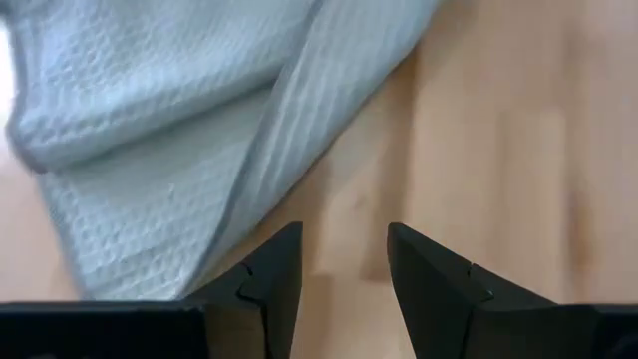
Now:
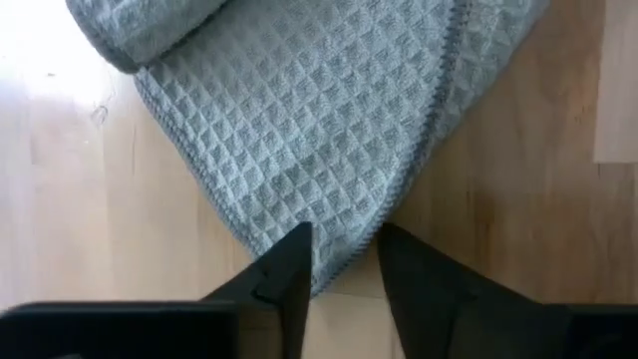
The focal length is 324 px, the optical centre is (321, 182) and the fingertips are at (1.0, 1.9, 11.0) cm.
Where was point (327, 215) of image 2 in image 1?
[154, 288]
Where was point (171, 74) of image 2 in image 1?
[74, 187]
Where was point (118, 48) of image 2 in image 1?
[27, 150]
